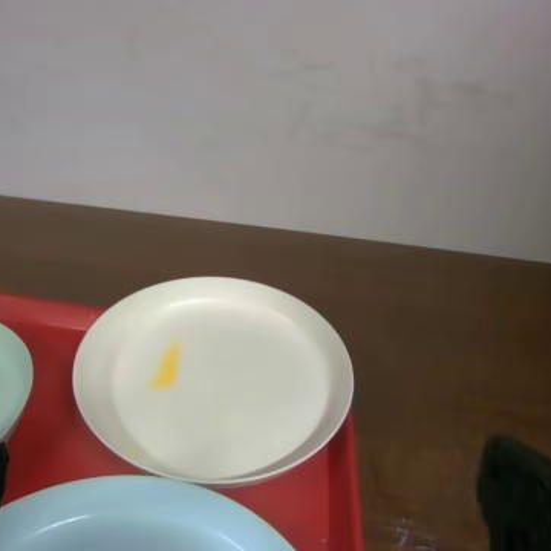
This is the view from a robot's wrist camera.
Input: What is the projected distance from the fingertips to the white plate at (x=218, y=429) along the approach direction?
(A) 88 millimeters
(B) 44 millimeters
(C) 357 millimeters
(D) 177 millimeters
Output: D
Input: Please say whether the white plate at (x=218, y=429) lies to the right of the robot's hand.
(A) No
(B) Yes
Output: A
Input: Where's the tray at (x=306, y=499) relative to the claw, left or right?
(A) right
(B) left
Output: A
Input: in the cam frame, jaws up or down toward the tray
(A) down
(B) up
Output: A
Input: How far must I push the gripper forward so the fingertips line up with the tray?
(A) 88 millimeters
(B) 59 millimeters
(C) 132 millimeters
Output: C
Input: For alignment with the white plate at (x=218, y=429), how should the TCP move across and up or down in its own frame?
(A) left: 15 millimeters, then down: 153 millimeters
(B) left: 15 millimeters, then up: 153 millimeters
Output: A
